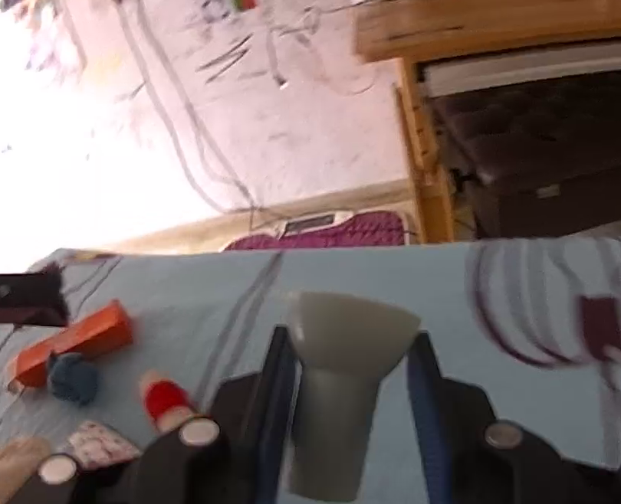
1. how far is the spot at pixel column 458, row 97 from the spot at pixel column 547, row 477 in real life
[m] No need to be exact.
approx. 1.20 m
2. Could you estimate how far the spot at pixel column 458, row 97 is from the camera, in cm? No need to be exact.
approx. 112 cm
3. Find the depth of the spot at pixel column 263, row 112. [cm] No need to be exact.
approx. 154 cm
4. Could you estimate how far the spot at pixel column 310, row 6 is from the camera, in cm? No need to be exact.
approx. 131 cm
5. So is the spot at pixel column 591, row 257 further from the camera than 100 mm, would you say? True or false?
true
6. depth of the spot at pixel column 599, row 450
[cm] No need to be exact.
approx. 16 cm
